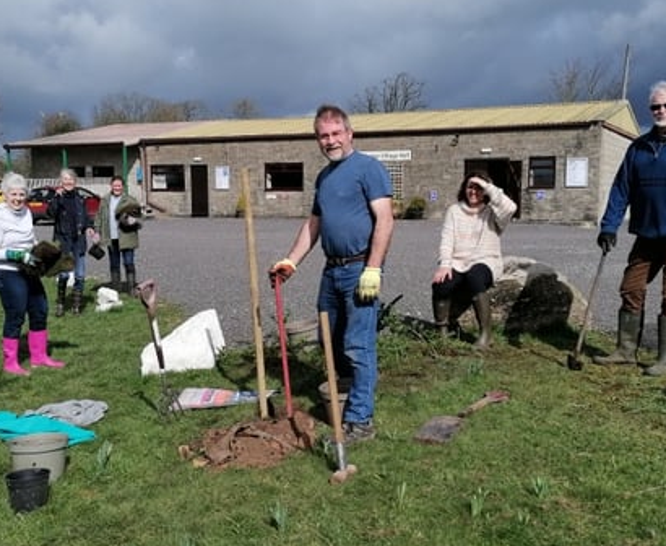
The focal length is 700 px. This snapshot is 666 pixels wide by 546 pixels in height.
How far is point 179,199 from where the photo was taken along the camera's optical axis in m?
37.9

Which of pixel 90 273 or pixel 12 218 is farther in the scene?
pixel 90 273

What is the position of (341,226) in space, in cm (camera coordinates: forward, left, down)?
(454, -6, -30)

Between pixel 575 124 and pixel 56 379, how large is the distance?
26917 mm

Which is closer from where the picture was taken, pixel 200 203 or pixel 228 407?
pixel 228 407

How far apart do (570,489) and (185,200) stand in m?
35.6

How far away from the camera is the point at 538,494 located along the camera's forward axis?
3.73 metres

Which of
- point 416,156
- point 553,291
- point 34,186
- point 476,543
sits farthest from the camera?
point 34,186

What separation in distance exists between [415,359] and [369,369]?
76.0 inches

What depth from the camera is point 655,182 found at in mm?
5760

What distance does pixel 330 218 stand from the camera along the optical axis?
4.59 meters

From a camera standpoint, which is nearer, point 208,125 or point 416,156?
point 416,156

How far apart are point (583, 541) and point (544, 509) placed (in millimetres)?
351

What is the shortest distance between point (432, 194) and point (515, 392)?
90.6ft

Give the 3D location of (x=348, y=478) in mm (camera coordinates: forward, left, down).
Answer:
(4057, -90, 1201)

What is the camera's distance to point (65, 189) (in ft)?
34.2

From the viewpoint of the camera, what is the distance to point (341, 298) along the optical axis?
4.70 metres

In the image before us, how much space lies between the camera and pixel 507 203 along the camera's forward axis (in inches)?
269

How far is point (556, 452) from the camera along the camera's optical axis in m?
4.34

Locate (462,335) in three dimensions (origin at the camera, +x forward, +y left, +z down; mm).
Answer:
(7305, -1345, 654)

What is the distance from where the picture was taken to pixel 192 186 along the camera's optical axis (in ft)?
124

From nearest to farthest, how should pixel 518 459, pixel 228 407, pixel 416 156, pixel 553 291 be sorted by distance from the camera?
pixel 518 459, pixel 228 407, pixel 553 291, pixel 416 156

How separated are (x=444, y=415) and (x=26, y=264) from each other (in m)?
3.99
